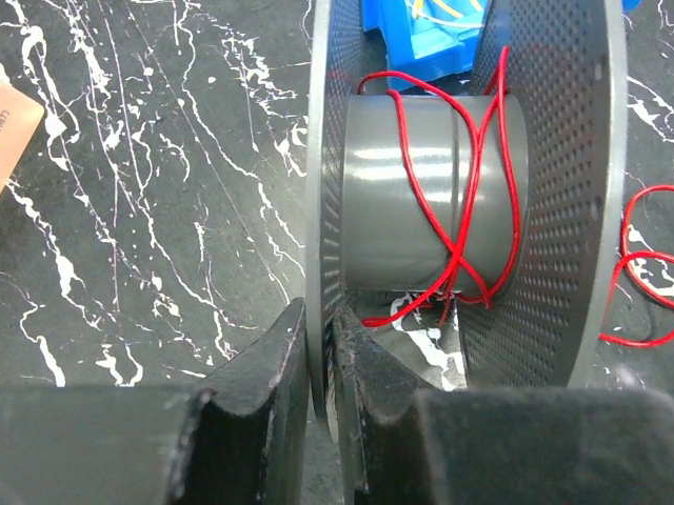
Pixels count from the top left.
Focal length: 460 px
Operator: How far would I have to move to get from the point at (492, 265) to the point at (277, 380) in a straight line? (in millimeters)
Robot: Around 102 mm.
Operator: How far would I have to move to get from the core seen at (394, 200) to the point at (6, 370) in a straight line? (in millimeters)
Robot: Around 304 mm.
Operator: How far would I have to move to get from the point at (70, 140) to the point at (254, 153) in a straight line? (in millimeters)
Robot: Around 139 mm.
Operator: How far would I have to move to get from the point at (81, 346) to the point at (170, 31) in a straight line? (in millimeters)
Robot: Around 233 mm.
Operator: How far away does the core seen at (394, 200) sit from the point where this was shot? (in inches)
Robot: The core seen at (394, 200) sits about 6.2 in away.
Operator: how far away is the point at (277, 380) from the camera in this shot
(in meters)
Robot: 0.082 m.
